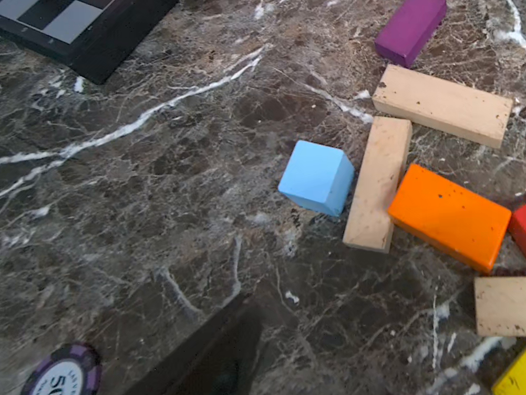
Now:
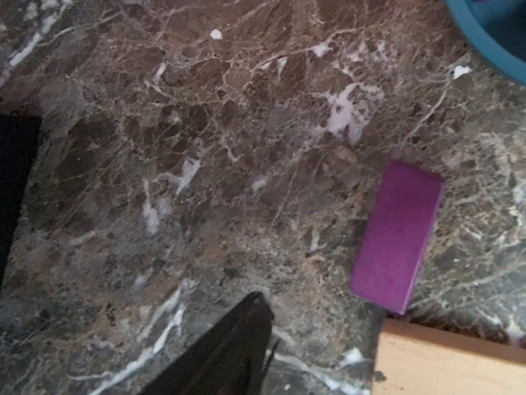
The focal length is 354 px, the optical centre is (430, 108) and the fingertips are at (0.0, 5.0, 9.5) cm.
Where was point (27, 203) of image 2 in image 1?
out of view
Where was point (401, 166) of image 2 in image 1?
out of view
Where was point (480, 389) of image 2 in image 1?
[445, 97]
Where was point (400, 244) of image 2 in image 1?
[412, 23]
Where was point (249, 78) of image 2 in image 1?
out of view
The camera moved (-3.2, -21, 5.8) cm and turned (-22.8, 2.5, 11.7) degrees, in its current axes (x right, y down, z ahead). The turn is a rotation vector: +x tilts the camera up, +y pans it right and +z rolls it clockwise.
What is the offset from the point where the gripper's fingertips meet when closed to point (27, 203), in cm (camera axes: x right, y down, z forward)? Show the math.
In image 1: out of view, so can't triangulate
Depth by eye ~ 19.9 cm
Right of the camera ~ -22.7 cm
Down from the camera ~ 5.1 cm
From the fingertips = (right, down, depth) - fingertips = (-22.7, 5.1, 19.9) - (0.0, 5.0, 9.5) = (-22.7, 0.1, 10.4) cm
Between the fingers? no
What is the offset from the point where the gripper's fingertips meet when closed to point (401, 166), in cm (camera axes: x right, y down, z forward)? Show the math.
In image 1: out of view, so can't triangulate
Depth by eye ~ 16.6 cm
Right of the camera ~ -1.3 cm
Down from the camera ~ 2.5 cm
From the fingertips = (right, down, depth) - fingertips = (-1.3, 2.5, 16.6) - (0.0, 5.0, 9.5) = (-1.3, -2.5, 7.1) cm
Between the fingers? no
